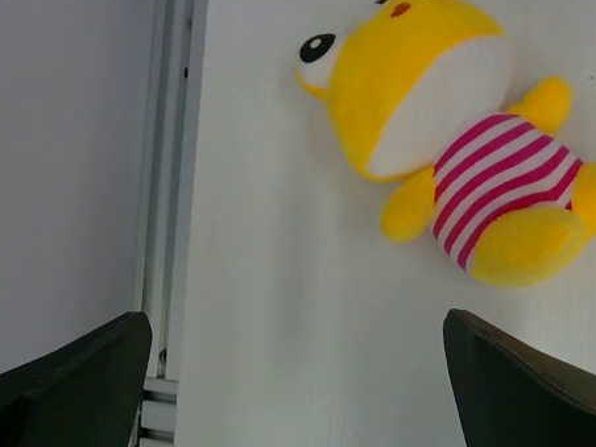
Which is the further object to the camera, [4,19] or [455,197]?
[4,19]

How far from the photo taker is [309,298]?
0.35 meters

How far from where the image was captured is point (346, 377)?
33.6 centimetres

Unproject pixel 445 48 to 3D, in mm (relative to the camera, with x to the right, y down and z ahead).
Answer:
(74, -88, 265)

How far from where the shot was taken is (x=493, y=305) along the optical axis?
12.39 inches

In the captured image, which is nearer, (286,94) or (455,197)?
(455,197)

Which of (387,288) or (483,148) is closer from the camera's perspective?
(483,148)

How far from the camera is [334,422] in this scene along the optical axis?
0.33 m

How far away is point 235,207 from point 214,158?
1.66 inches

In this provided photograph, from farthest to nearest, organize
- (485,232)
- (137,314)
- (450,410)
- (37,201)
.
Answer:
(37,201), (450,410), (485,232), (137,314)

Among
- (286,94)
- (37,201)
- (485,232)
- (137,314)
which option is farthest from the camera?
(286,94)

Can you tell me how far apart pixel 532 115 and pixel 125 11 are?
32.3cm

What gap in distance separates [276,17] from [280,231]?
0.527 ft

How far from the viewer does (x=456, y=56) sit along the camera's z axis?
0.27 metres

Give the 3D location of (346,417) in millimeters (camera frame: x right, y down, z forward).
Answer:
(32, 128, 332)

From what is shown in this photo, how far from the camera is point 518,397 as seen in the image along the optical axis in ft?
0.32

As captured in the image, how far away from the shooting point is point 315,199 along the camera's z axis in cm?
36.1

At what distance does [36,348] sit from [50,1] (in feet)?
0.77

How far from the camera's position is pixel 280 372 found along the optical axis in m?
0.35

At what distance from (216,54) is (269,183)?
11.4 cm

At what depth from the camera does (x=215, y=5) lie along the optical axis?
0.41 metres

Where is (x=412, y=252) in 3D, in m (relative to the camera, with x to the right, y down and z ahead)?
(0.074, 0.019, 0.335)

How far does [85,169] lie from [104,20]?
119 mm
